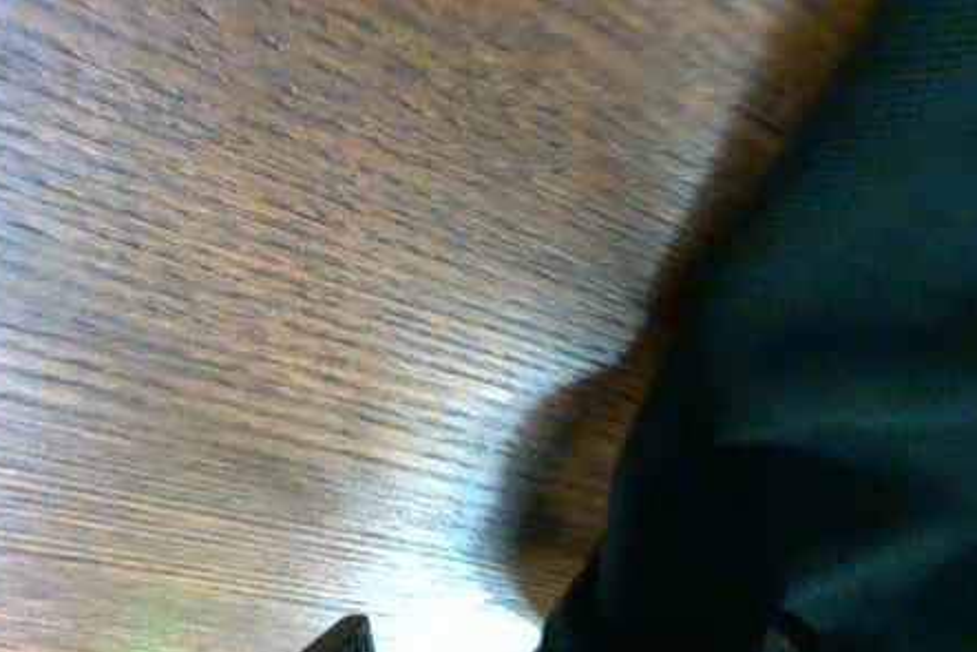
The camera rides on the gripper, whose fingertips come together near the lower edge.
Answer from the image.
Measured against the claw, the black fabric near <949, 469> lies right.
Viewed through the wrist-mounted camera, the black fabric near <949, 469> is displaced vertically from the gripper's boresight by 16 millimetres up.
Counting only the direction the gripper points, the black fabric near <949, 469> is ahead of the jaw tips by 19 millimetres.
